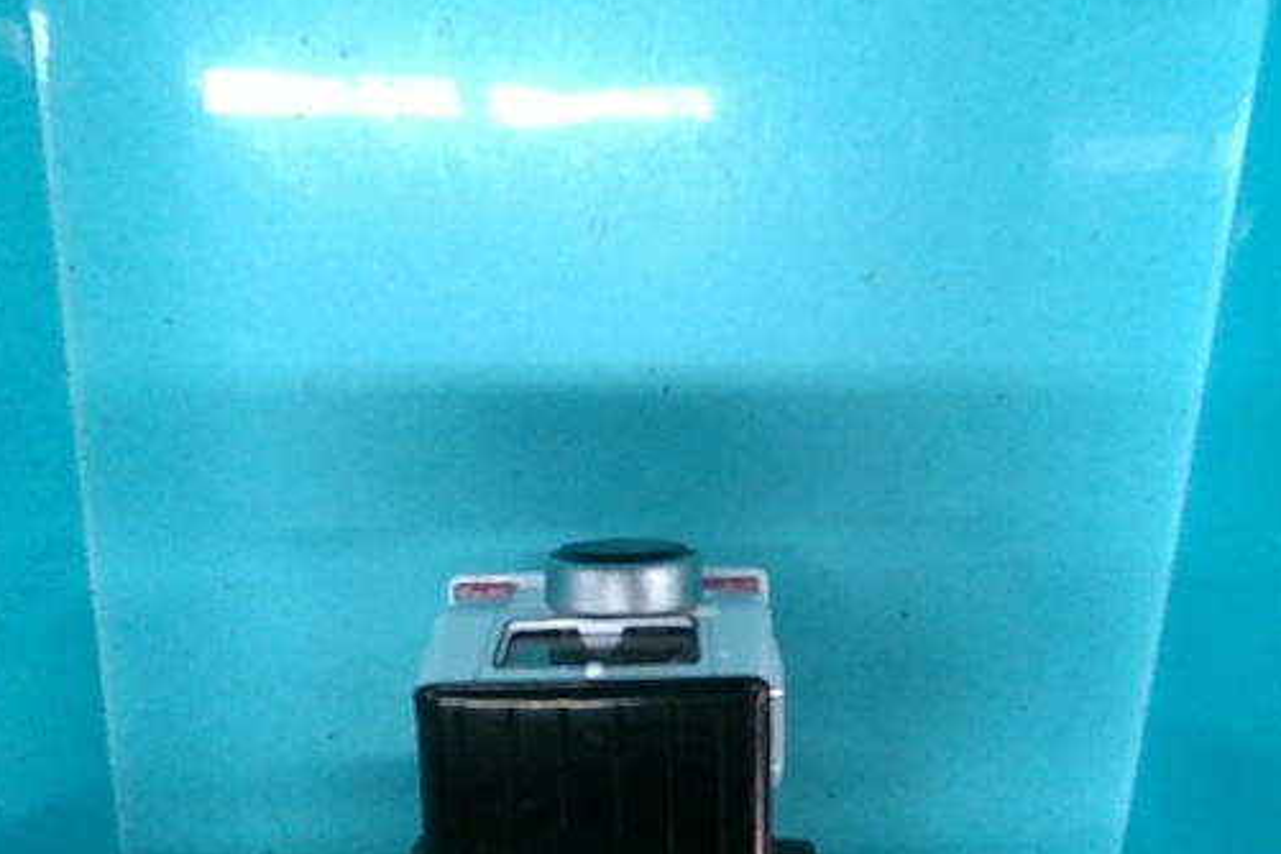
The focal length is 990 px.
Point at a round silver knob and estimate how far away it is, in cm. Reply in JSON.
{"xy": [591, 576], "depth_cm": 13.4}
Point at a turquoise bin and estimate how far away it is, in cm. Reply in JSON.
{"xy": [1013, 282], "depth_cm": 18.8}
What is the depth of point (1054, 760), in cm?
21.6
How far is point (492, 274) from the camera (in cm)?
17.7
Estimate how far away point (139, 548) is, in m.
0.182
